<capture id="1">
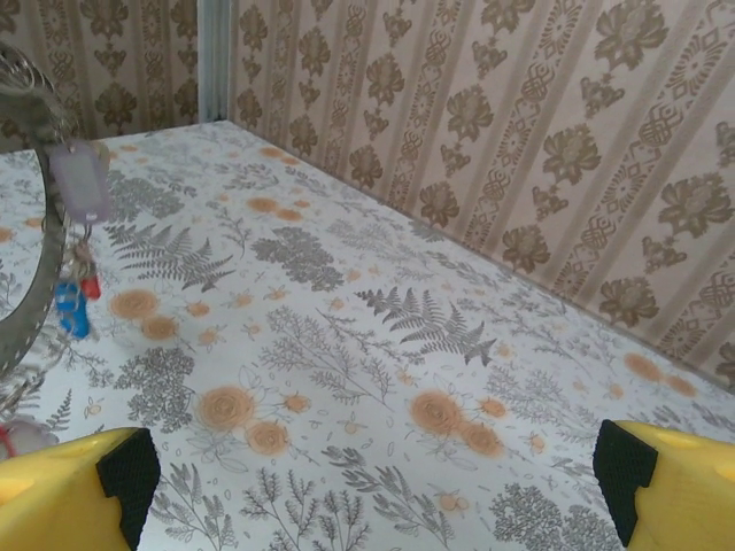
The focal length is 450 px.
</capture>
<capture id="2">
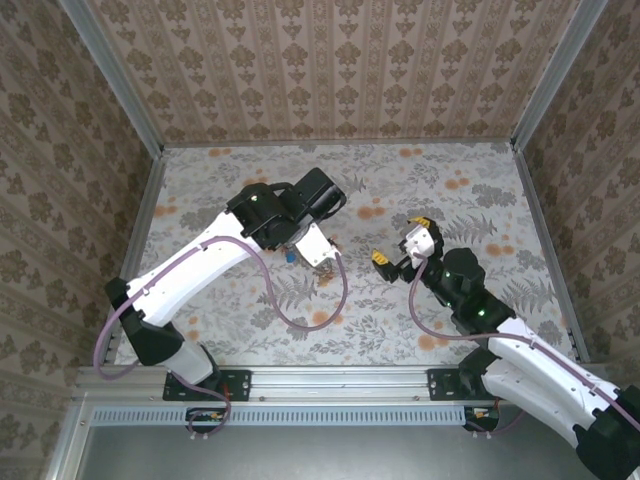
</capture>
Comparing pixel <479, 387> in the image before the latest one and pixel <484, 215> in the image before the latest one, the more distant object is pixel <484, 215> in the image before the latest one.
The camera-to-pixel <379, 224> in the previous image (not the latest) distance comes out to 24.6 in.
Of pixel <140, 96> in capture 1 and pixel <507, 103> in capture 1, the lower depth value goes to pixel <507, 103> in capture 1.
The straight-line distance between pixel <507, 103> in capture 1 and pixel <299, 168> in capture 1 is 13.0 in.
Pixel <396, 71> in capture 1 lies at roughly 24.9 in from the camera.
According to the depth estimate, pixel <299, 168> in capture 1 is 28.2 in from the camera.
